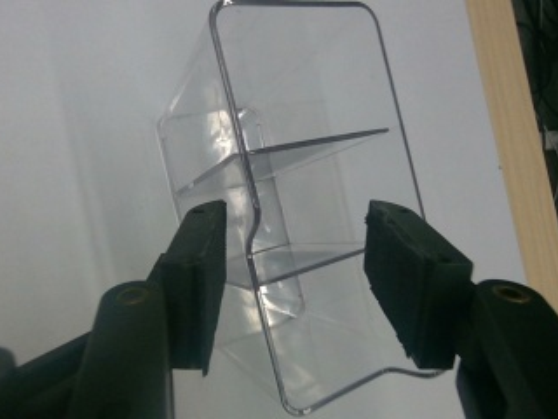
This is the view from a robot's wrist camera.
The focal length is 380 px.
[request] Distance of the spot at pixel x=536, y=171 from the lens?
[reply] 36.4 centimetres
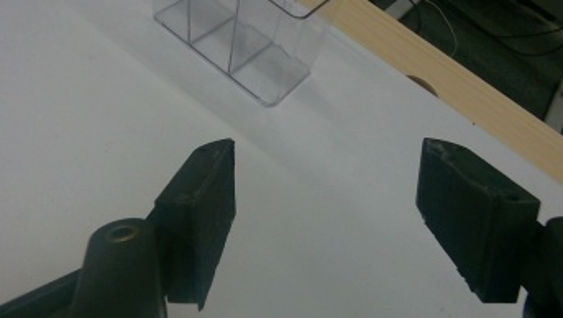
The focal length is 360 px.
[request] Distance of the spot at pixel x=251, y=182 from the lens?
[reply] 23.9 centimetres
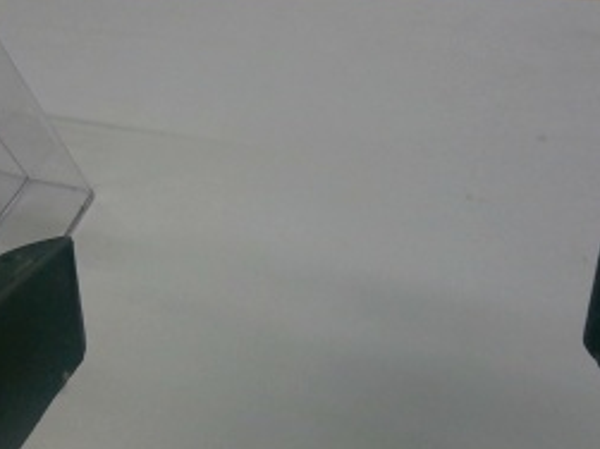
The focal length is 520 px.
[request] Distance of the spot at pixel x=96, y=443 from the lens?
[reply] 18.7 centimetres
